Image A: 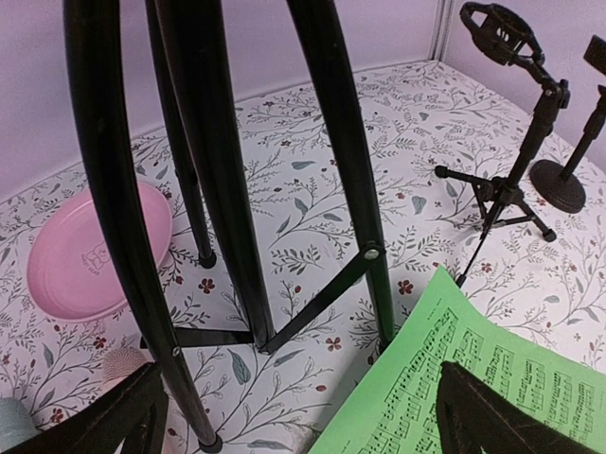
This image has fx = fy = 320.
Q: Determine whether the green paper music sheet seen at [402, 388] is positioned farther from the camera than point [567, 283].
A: no
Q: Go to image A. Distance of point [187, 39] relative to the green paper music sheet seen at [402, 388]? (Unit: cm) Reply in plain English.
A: Somewhere around 27.1cm.
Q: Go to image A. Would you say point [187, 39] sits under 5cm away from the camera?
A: no
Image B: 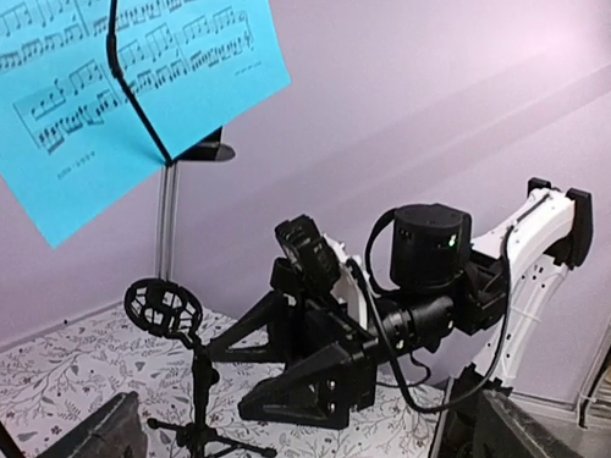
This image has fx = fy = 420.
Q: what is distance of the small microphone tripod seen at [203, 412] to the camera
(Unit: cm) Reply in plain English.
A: The small microphone tripod seen at [203, 412] sits about 45.5cm away.
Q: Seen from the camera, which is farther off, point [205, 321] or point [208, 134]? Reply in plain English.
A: Point [205, 321], I'd say.
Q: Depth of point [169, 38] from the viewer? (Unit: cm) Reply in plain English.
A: Approximately 20.6cm.
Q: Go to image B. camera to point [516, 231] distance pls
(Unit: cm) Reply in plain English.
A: Its depth is about 42.6cm.
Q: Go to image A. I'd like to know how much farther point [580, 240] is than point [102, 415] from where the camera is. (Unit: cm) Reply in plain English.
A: Approximately 27.8cm.
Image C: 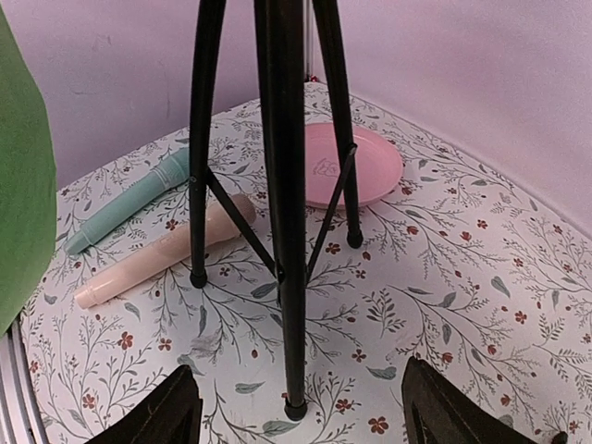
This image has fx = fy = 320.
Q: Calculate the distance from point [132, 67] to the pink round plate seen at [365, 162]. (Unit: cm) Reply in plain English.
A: It's about 46.0cm.
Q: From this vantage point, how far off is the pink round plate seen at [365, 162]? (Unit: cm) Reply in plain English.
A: It's 45.8cm away.
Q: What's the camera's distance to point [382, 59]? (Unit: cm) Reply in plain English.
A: It's about 56.3cm away.
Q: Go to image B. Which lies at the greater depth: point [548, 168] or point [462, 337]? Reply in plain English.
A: Point [462, 337], I'd say.
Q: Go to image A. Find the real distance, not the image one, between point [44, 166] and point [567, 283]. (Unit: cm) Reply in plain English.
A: approx 80.4cm
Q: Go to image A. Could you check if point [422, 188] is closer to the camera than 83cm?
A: yes
